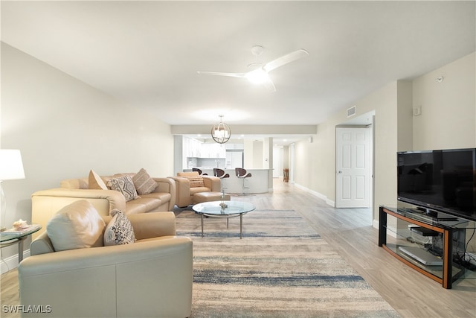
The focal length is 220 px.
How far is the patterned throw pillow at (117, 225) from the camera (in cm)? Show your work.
Edge pixels: (117, 209), (117, 245)
Actual size ≈ 27.5 cm
Apparent size = 245 - 209 = 36 px
Depth = focal length × actual size / apparent size = 220 × 27.5 / 36 = 168.1 cm
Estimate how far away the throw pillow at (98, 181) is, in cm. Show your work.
Edge pixels: (92, 169), (92, 189)
Actual size ≈ 28.6 cm
Apparent size = 189 - 169 = 20 px
Depth = focal length × actual size / apparent size = 220 × 28.6 / 20 = 314.6 cm
